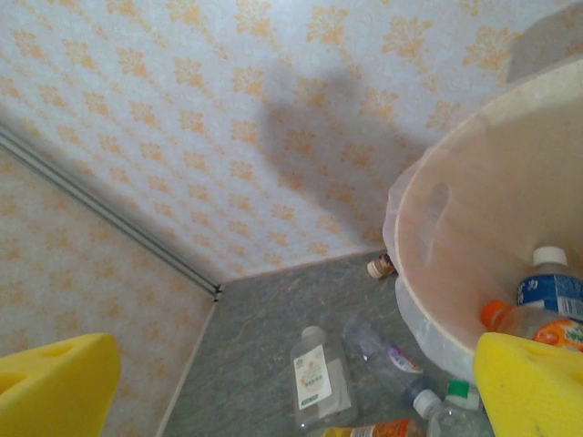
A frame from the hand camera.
If both were the same real size, which would look smaller in the photo: the white cap at column 425, row 402 or the orange-capped bottle at column 535, row 323? the white cap
With +z pointing forward from the camera, does the white cap at column 425, row 402 have the greater z coordinate compared with the orange-capped bottle at column 535, row 323? yes
Would cropping away the left half of this picture keep the orange-capped bottle at column 535, row 323 in view? yes
To crop the white cap at column 425, row 402 out of the photo while keeping the orange-capped bottle at column 535, row 323, which edge should you trim from: top or bottom? bottom
Would tapping the white cap at column 425, row 402 from the left move it closer to the middle of the image? no
Would you be wrong to say the white cap at column 425, row 402 is in neither the centre nor the left of the picture? no
